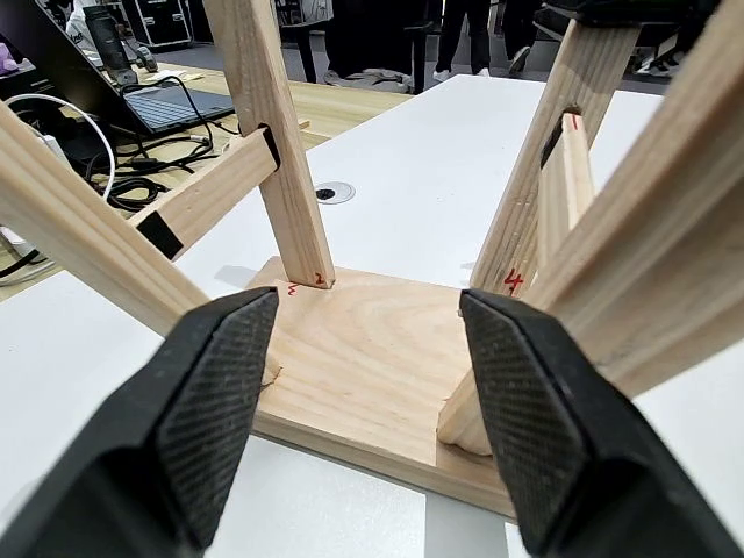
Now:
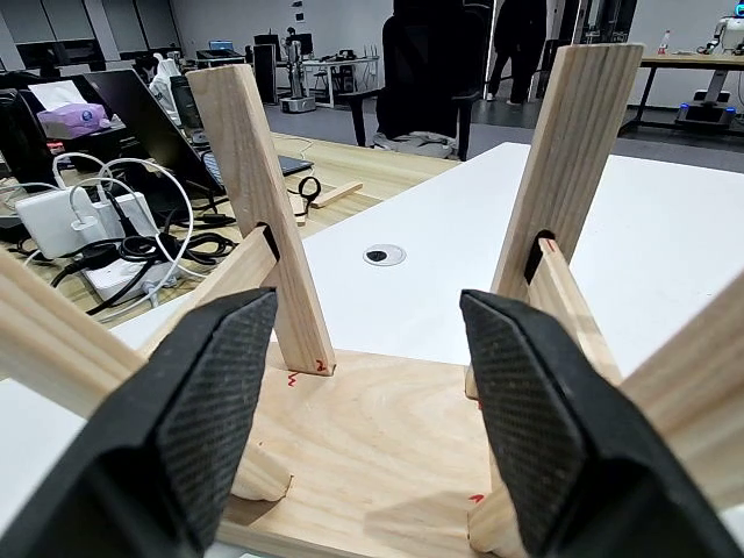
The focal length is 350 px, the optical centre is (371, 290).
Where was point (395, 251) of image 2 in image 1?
[343, 188]
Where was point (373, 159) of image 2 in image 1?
[322, 95]
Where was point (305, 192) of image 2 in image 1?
hidden
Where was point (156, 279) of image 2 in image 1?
hidden
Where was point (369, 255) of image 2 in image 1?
[318, 193]
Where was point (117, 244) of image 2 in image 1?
hidden
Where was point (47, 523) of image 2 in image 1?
on the gripper
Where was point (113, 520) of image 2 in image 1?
on the gripper
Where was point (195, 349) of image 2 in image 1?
on the gripper
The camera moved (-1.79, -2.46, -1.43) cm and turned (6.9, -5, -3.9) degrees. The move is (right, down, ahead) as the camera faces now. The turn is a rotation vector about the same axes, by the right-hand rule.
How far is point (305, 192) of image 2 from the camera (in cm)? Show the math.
Match in image 1: hidden, so can't triangulate
Depth by eye ≈ 73.5 cm
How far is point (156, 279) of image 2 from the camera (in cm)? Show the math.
Match in image 1: hidden, so can't triangulate
Depth by eye ≈ 44.3 cm
